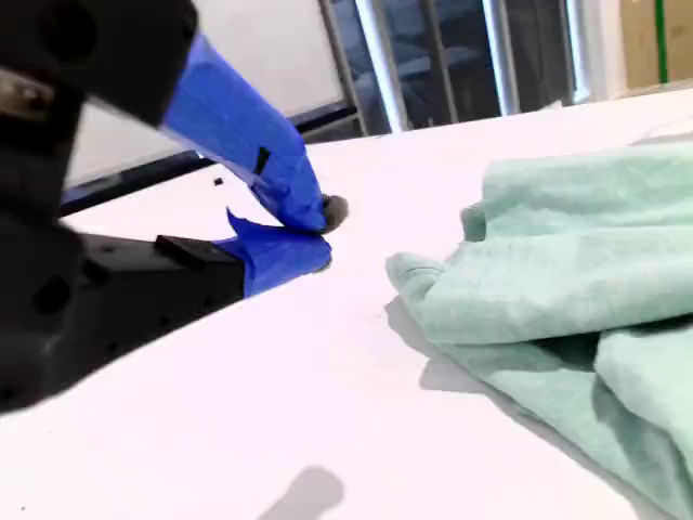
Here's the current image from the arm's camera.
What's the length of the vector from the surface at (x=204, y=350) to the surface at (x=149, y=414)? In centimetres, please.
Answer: 4 centimetres.
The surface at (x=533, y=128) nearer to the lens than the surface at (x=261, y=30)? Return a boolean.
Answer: True
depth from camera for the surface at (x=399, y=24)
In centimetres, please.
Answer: 199 centimetres.
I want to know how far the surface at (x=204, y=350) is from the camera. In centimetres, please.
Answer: 22 centimetres.
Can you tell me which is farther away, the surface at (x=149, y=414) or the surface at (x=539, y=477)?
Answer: The surface at (x=149, y=414).
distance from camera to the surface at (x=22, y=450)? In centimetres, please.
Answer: 18 centimetres.
